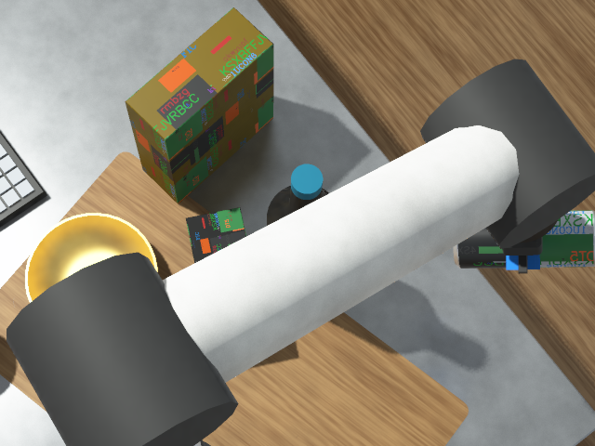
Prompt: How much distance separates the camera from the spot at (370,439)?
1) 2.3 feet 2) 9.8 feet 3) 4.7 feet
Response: 3

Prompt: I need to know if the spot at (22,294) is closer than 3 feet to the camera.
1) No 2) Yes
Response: 1

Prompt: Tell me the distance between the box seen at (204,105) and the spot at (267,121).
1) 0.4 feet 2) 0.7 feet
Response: 2

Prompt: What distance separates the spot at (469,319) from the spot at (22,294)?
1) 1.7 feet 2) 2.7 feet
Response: 1

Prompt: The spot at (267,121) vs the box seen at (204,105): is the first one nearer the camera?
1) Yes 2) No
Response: 2

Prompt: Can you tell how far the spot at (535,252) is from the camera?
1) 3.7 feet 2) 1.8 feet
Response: 1

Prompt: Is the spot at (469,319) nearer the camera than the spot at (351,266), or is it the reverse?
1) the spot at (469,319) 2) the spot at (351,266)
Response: 2

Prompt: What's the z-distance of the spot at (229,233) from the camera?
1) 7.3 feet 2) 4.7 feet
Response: 2

